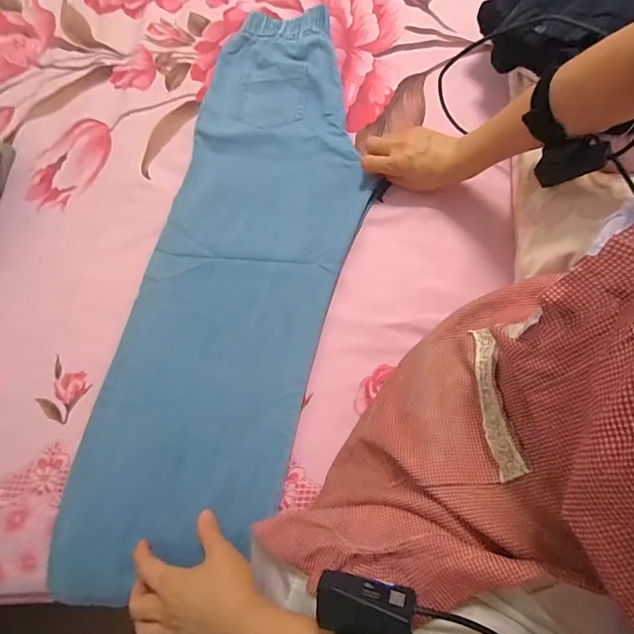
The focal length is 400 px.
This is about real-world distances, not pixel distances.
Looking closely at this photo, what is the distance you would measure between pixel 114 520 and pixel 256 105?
61.7 cm

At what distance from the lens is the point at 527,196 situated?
1.560 ft

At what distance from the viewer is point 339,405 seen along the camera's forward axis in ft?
1.626

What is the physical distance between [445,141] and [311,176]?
19.8 centimetres

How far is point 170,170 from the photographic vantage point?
25.98 inches

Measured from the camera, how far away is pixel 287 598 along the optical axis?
38.3cm

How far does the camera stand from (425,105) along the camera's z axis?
2.101 feet

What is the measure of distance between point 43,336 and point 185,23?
2.005ft

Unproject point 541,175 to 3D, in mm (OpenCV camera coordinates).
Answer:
(257, -161, 440)

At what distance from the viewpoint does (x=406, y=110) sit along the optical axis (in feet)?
2.087

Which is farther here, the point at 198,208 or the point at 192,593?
the point at 198,208

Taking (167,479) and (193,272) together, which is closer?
(167,479)

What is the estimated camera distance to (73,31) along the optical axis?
0.786 m

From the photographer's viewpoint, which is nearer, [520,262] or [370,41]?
[520,262]

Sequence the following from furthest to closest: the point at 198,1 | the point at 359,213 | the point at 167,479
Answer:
the point at 198,1 → the point at 359,213 → the point at 167,479

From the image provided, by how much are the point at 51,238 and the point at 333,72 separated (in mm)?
505

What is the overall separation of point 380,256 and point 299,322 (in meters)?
0.144

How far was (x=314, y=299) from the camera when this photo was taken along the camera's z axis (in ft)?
1.753

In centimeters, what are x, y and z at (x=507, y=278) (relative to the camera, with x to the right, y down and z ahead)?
(25.6, -5.1, 52.0)

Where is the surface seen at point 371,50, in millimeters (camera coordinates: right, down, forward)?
(95, -458, 681)

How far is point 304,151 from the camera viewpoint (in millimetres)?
615

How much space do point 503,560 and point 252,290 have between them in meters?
0.403

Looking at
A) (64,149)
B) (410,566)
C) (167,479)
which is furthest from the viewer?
(64,149)
